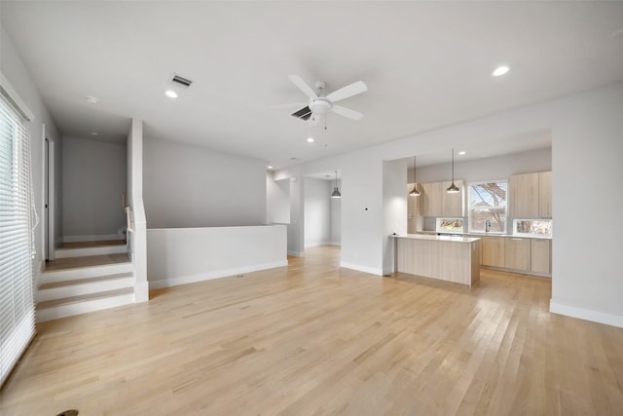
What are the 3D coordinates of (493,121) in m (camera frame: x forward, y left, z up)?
(3.81, -2.87, 1.37)

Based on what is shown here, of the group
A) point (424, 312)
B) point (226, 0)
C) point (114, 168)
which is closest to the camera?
point (226, 0)

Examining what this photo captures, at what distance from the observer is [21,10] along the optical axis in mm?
1895

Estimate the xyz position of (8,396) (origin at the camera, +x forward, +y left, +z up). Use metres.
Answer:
(1.80, 2.26, -1.40)

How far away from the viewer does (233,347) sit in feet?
8.09

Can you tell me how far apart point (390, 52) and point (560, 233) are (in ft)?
11.1

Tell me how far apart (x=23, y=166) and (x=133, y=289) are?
2.08 metres

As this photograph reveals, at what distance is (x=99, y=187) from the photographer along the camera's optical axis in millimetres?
5609

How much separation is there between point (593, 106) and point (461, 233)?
14.2 ft

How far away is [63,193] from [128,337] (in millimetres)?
4560

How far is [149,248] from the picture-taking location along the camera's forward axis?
4.36m

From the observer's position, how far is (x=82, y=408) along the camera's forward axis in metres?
1.69

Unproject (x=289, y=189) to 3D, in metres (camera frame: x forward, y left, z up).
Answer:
(9.12, 0.83, 0.70)

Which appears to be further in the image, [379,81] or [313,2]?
[379,81]

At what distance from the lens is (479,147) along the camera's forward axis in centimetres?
540

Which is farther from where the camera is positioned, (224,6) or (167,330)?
(167,330)

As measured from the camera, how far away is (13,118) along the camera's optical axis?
2359 millimetres

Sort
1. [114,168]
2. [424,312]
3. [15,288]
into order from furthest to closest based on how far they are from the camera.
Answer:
[114,168], [424,312], [15,288]

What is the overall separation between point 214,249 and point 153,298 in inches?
56.3

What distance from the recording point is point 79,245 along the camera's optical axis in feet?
16.3

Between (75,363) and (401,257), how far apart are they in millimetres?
5454

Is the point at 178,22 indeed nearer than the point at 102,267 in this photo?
Yes

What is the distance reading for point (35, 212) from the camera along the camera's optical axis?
277cm
